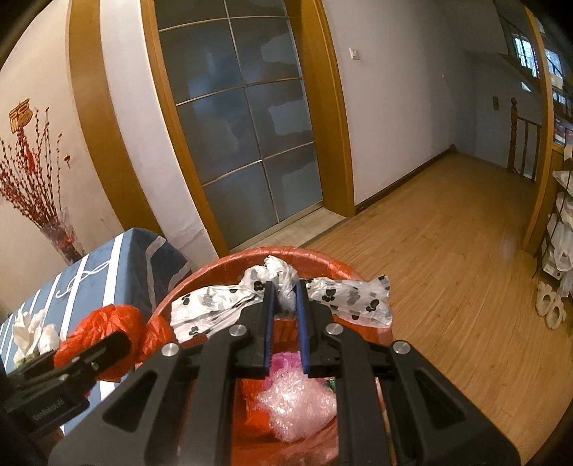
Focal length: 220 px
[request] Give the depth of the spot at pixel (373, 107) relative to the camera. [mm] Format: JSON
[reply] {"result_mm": 1336}
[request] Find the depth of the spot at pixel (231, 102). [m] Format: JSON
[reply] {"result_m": 1.095}
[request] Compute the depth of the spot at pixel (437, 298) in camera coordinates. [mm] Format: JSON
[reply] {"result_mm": 903}
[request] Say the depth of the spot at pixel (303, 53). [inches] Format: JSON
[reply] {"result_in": 42.6}
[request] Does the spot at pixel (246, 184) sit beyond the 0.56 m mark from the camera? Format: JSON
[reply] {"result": true}
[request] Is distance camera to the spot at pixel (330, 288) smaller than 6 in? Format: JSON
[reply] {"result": true}
